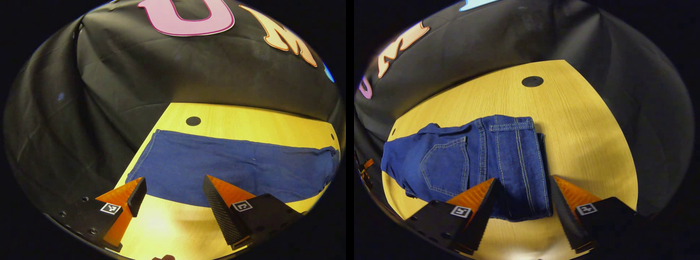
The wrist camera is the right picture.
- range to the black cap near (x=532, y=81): 281 mm.
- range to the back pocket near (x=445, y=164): 169 mm.
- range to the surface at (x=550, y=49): 285 mm.
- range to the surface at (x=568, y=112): 212 mm.
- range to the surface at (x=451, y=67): 274 mm.
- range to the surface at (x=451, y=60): 250 mm.
